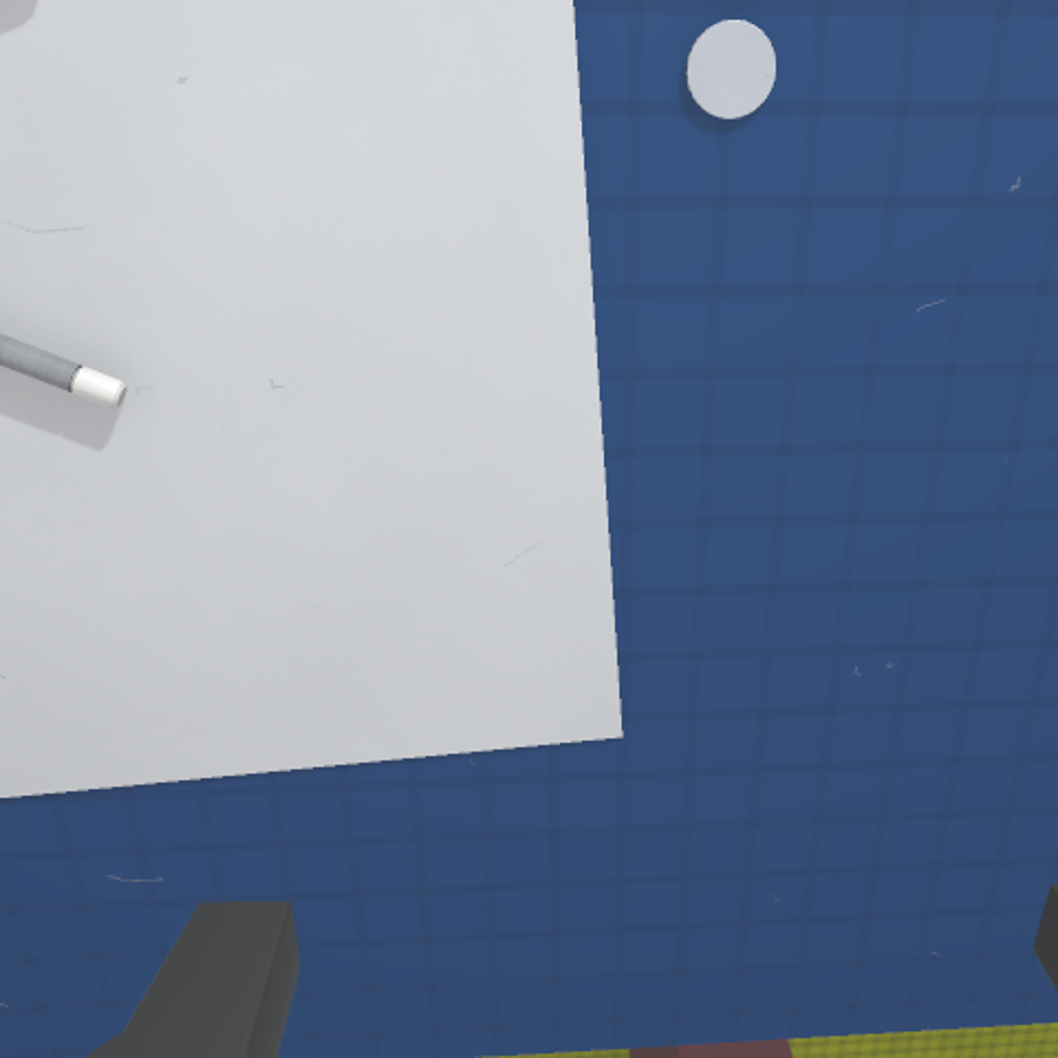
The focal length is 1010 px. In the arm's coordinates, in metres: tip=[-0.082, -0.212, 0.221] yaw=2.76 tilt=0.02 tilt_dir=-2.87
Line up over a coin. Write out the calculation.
Coin: pixel (730, 69)
Where the gripper would land: (574, 381)
Offset right in the image ~ 0.036 m
Offset up in the image ~ 0.079 m
Image right, in the arm's axes = (cos(yaw), sin(yaw)) = (cos(2.76), sin(2.76)) = (-0.928, 0.372)
Image up, in the arm's axes = (-sin(yaw), cos(yaw)) = (-0.372, -0.928)
Move = offset right * image right + offset up * image up = 0.036 * (-0.928, 0.372) + 0.079 * (-0.372, -0.928) = (-0.063, -0.060) m
Target = tip + move = (-0.082, -0.212) + (-0.063, -0.060) = (-0.145, -0.272) m
Length of the move = sqrt((-0.063)**2 + (-0.060)**2) = 0.087 m
Lined up before moving (within 0.02 m)? 0.087 >= 0.02, so no
